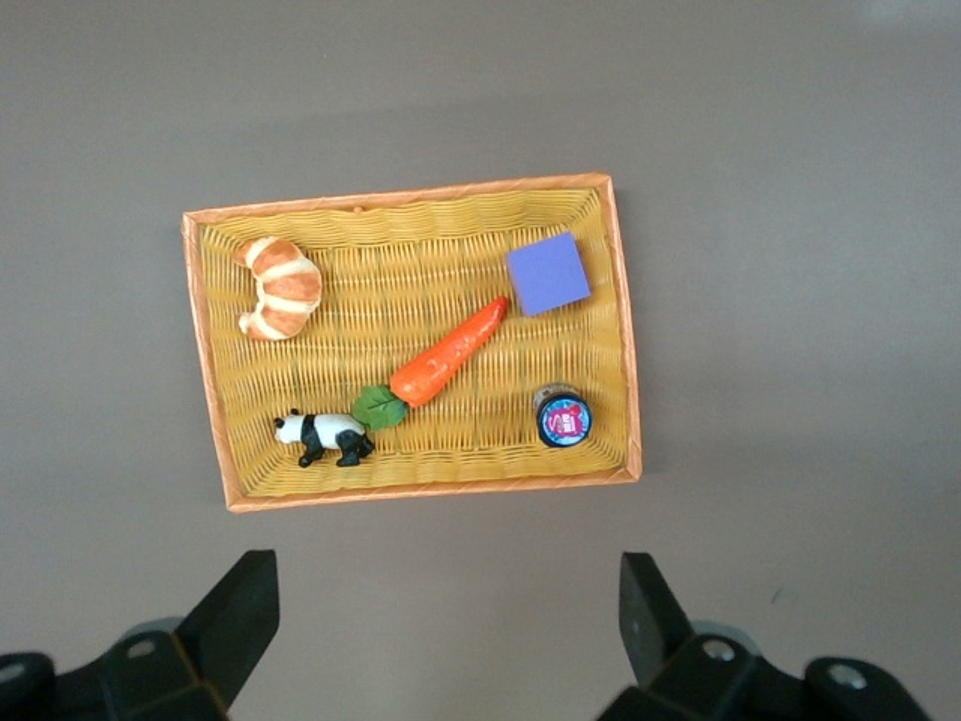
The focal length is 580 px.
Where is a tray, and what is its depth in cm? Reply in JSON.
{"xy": [409, 262], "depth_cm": 58.4}
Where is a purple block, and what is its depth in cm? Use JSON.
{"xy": [545, 269], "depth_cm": 52.3}
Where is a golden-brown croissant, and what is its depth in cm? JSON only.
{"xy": [286, 274], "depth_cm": 53.8}
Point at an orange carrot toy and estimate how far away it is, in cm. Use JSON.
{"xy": [382, 406], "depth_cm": 56.2}
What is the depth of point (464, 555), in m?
0.613
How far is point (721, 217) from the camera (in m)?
0.579
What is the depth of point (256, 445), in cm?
58.5
